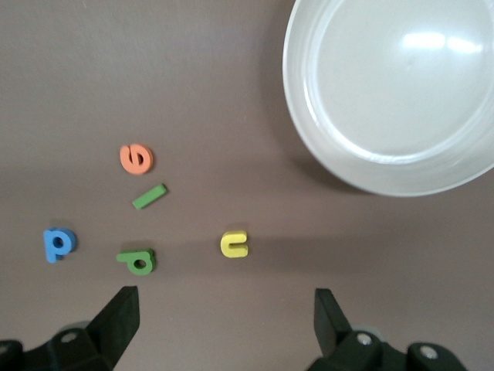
Quick check: fingertips to the empty beige plate at (394, 93), along the approach axis, how far? Report lengths in centimetres.
8.5 centimeters

Say whether the arm needs to shift left or right to align with the empty beige plate at (394, 93).
right

Based on the hand-eye camera, up or down to aim at the empty beige plate at (394, 93)?
up

